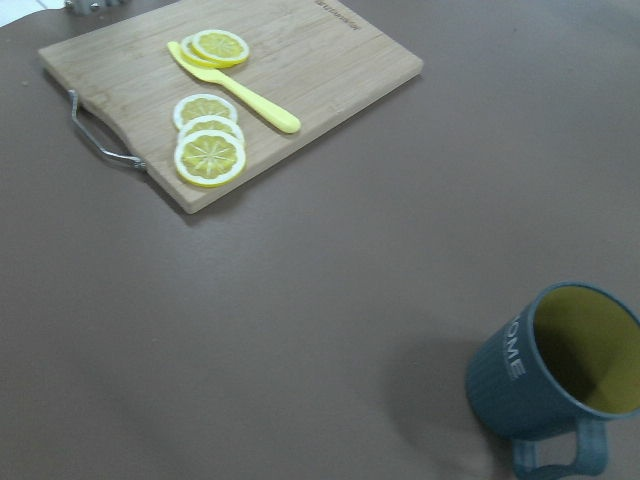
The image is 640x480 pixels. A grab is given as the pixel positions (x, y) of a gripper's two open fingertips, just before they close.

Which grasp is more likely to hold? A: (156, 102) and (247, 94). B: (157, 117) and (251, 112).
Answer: B

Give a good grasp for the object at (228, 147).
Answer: [[165, 141], [255, 138]]

